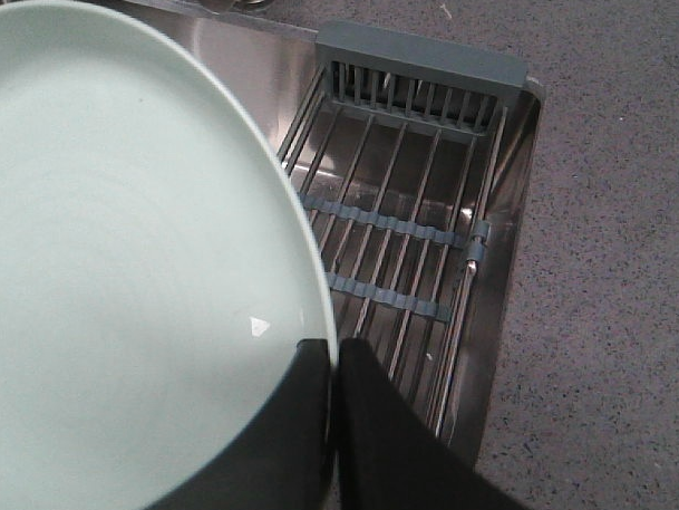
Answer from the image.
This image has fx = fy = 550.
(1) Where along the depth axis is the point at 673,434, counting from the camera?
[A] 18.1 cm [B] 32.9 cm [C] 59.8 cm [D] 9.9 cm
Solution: B
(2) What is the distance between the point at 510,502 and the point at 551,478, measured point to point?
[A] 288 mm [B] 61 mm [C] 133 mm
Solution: A
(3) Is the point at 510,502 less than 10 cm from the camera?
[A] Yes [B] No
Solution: A
